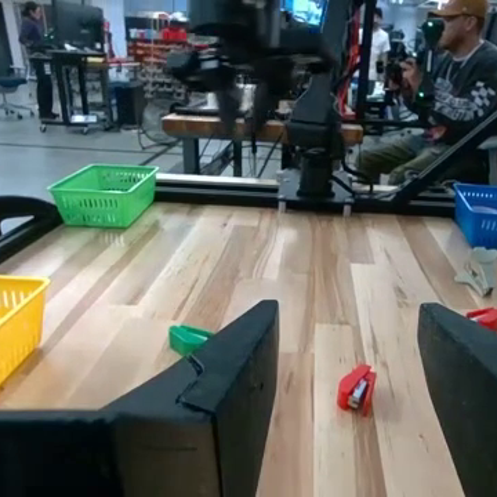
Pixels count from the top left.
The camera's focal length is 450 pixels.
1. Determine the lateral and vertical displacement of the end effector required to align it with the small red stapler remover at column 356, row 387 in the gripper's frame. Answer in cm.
The sideways and vertical offset from the gripper's axis to the small red stapler remover at column 356, row 387 is 2.3 cm right and 15.3 cm down.
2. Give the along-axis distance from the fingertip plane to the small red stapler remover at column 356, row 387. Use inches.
7.2 in more.
